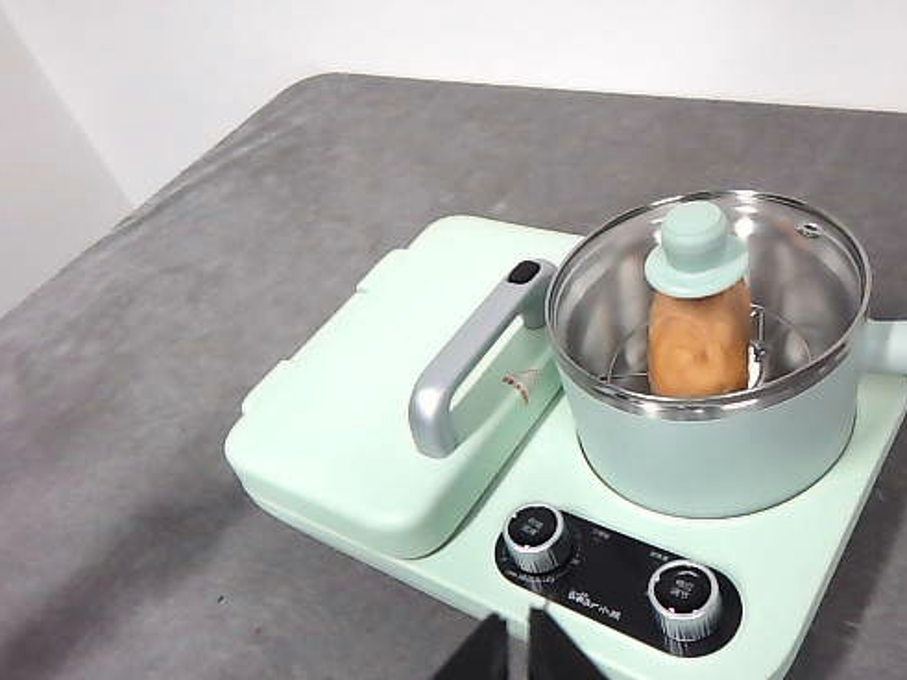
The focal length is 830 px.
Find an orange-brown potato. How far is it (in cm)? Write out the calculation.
Location: (697, 337)
Opposite edges: (649, 339), (749, 339)
Size in pixels = 749 − 649 = 100 px
Actual size ≈ 4.8 cm
Depth = focal length × actual size / size in pixels = 830 × 4.8 / 100 = 39.8 cm
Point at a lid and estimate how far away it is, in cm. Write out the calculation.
Location: (697, 259)
Opposite edges: (696, 200), (696, 296)
Size in pixels = 296 − 200 = 96 px
Actual size ≈ 4.6 cm
Depth = focal length × actual size / size in pixels = 830 × 4.6 / 96 = 39.8 cm
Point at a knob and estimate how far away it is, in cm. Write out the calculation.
Location: (680, 590)
Opposite edges: (685, 560), (685, 640)
Size in pixels = 640 − 560 = 80 px
Actual size ≈ 3.7 cm
Depth = focal length × actual size / size in pixels = 830 × 3.7 / 80 = 38.4 cm
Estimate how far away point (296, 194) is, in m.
0.871
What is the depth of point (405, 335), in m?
0.535
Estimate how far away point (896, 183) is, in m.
0.653
